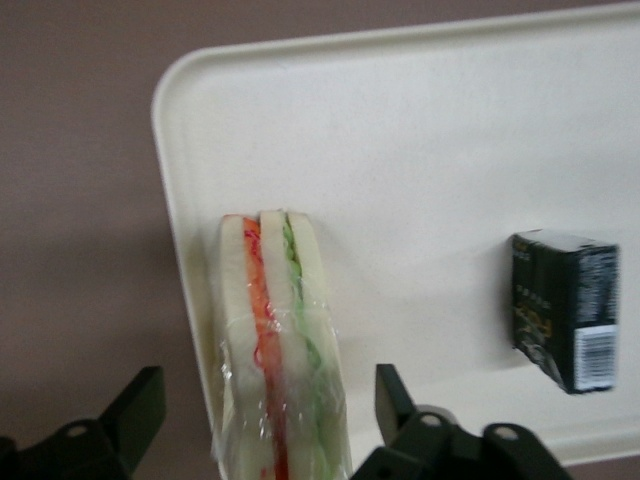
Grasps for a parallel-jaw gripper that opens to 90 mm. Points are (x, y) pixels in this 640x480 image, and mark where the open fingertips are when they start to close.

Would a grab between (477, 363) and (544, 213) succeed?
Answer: No

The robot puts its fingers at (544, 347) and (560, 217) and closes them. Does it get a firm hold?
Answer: No

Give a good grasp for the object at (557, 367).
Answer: [[522, 375], [582, 225]]

